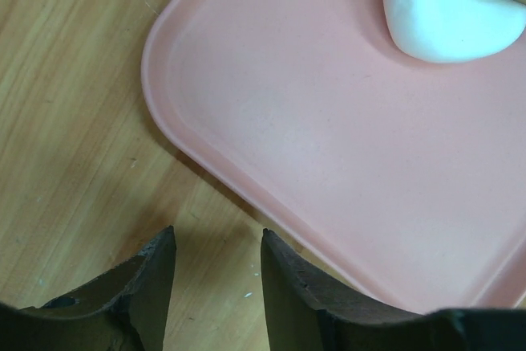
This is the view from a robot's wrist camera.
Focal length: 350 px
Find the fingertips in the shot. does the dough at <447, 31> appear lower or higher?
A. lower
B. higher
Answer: B.
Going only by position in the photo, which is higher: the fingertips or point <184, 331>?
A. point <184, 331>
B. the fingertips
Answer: B.
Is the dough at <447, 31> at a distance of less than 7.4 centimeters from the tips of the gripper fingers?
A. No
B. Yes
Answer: A.
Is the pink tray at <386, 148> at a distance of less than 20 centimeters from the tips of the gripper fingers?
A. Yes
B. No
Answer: A.
